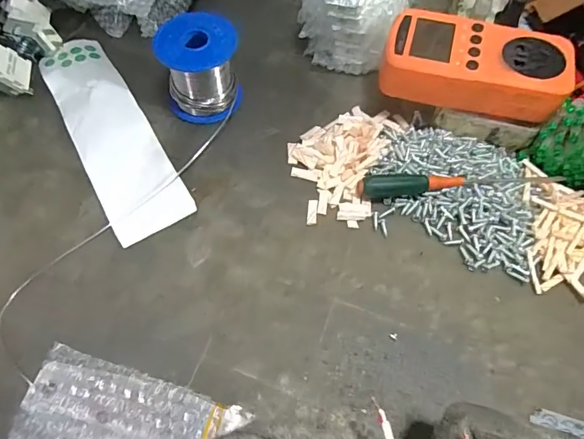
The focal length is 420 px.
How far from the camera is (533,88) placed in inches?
11.74

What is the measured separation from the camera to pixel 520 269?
0.986 feet

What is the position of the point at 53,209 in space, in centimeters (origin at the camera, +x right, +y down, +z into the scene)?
(-18.0, -0.8, 30.9)

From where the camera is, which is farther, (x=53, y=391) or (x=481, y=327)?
(x=481, y=327)

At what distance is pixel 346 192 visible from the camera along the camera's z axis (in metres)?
0.324

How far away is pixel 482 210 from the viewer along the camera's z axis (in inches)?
12.56

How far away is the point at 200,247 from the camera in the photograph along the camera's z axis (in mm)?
302

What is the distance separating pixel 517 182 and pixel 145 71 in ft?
1.062

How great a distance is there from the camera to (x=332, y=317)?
0.282m

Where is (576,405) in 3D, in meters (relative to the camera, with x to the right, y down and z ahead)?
(0.170, 0.112, 0.263)

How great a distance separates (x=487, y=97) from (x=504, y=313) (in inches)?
5.89

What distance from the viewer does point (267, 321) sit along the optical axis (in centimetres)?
28.0

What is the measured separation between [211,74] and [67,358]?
0.231 m

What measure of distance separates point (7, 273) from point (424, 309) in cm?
29.0

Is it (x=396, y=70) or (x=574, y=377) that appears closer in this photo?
(x=574, y=377)

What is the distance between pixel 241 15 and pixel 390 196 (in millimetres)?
248

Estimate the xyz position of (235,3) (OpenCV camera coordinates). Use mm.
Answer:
(-59, -223, 433)

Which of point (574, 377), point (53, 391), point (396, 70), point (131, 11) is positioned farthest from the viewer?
point (131, 11)

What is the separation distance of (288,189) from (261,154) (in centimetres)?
3.9

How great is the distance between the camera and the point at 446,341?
0.916ft

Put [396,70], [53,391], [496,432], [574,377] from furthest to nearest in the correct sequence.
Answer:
[396,70] → [574,377] → [53,391] → [496,432]

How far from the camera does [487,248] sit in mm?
307

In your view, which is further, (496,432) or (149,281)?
(149,281)
